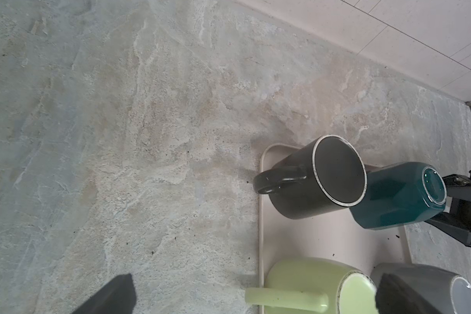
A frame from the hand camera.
**Which side of the handle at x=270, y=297, right or left, should a spoon go if it must sit between the handle and the dark teal mug at x=406, y=190 in the picture?**
Right

**If this photo were rotated a quarter turn clockwise, which part would the black mug at x=316, y=182 end up in, bottom or top?**
Bottom

**Turn this photo 90° to the right: does the dark teal mug at x=406, y=190 end up above or below the black mug at x=316, y=182?**
Below

